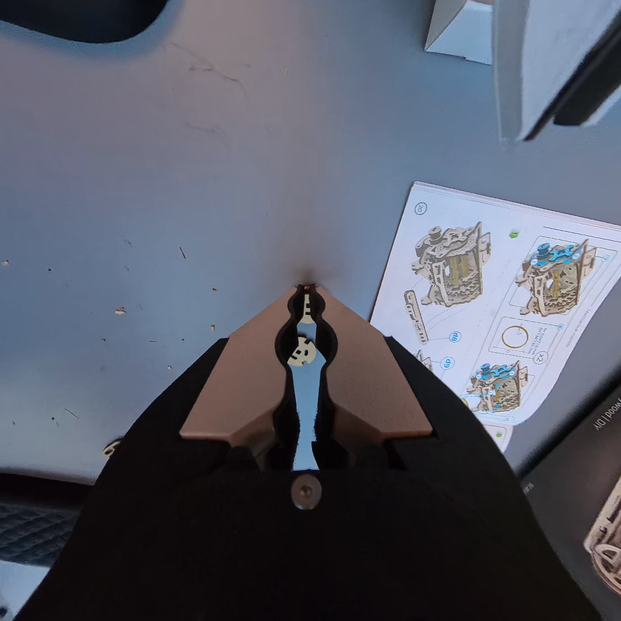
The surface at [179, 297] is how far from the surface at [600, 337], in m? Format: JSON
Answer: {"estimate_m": 0.282}
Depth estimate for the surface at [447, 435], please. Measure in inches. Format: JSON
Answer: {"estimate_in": 2.5}
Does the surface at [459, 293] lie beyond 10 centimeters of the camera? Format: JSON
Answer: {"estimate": true}
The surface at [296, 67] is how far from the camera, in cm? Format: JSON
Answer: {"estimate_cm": 11.7}
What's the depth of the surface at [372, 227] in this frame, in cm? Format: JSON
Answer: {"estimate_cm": 14.7}
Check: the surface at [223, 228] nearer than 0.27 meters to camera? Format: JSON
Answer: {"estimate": true}
